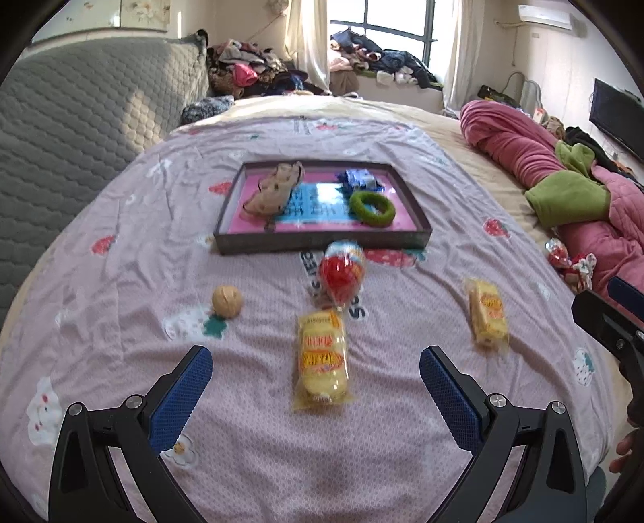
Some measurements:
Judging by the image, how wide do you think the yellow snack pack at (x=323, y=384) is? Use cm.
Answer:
3.9 centimetres
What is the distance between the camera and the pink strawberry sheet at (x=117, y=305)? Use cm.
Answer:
24.0 centimetres
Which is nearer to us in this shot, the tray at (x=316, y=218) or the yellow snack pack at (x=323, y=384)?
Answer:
the yellow snack pack
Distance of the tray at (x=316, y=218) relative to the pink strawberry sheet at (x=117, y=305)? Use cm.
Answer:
31.3 centimetres
